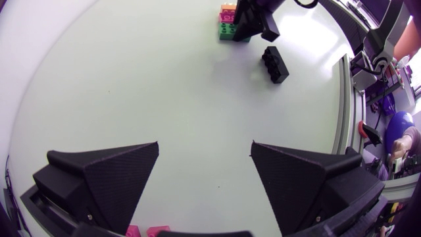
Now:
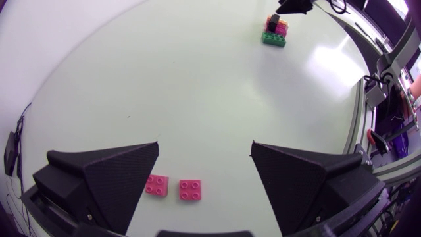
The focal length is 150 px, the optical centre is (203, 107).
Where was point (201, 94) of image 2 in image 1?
[144, 129]
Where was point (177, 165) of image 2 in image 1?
[140, 214]
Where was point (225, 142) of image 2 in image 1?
[182, 185]
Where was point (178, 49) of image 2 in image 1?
[113, 71]
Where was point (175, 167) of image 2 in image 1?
[140, 216]
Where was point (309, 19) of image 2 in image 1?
out of view
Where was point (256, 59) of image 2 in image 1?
[207, 62]
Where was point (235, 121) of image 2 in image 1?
[190, 157]
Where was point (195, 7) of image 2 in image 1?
[133, 7]
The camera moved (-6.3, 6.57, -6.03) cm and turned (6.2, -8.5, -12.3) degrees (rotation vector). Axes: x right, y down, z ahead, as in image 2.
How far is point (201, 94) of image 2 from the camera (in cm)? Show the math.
Same point in image 1: (144, 129)
Lens distortion: small
Without the rotation = (144, 129) rotated by (-6.2, 8.5, 12.3) degrees = (163, 134)
Parallax in y = 134 − 94 = 40 px
Pixels from centre = 134 − 107 = 27 px
Depth = (focal length × move down − pixels from centre × move ahead) / parallax = (150 × 6.57 − 27 × (-6.03)) / 40 = (985.5 − (-162.81)) / 40 = 1148.31 / 40 = 28.7 cm
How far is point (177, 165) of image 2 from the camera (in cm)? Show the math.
Same point in image 1: (140, 214)
Lens distortion: too large to triangulate
Depth ≈ 22.7 cm
